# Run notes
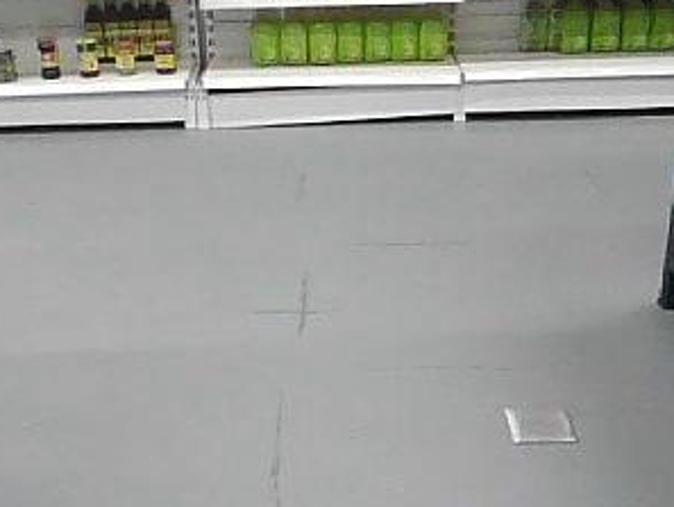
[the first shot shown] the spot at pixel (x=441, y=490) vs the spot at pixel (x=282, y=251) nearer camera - the spot at pixel (x=441, y=490)
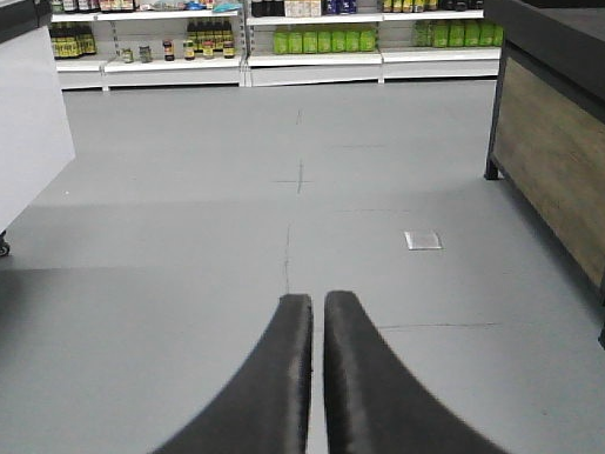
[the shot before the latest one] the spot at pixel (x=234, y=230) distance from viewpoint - 3.0 metres
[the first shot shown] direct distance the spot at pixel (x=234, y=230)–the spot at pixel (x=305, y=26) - 1.3 metres
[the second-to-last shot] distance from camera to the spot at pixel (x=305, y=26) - 4.1 metres
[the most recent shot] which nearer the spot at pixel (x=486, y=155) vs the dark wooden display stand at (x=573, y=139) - the dark wooden display stand at (x=573, y=139)
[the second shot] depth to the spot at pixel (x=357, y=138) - 3.0 metres
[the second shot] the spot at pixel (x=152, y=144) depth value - 3.0 metres
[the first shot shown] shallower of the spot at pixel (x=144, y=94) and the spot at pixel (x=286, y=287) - the spot at pixel (x=286, y=287)
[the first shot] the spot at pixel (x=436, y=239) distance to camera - 2.9 metres
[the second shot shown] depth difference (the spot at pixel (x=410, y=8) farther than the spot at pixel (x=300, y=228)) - 1.7 metres
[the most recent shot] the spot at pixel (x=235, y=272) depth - 1.9 metres
